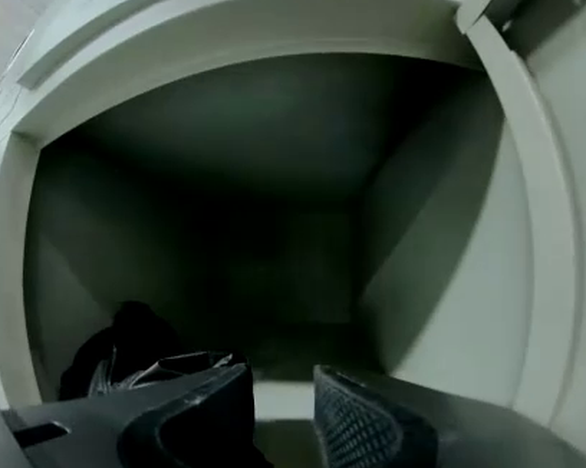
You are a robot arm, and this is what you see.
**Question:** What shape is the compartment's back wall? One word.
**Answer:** Rectangular

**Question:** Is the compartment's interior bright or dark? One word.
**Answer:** Dark

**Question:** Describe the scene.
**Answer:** The camera looks into a deep, boxy compartment with a pale frame and shadowy walls. A crumpled black item with some shiny parts lies at the lower left, and the rest of the compartment looks empty. Two dark gripper fingers, one showing a textured pad, reach in from the bottom of the view.

**Question:** In this picture, how far from the camera is the point at [151, 210] (m)? Roughly is fine. Use a full sentence.
**Answer:** Seen from the camera, the point at [151, 210] lies at a depth of 0.25 meters.

**Question:** What's the z-distance of the locker at [456, 211] from the camera (m)? Roughly is fine. Use a full sentence.
**Answer:** The camera is separated from the locker at [456, 211] by 0.11 meters.

**Question:** Distance of the point at [375, 154] from the lens (m)? Roughly is fine. Use a full sentence.
**Answer:** The estimated depth of the point at [375, 154] from the camera is 0.22 meters.

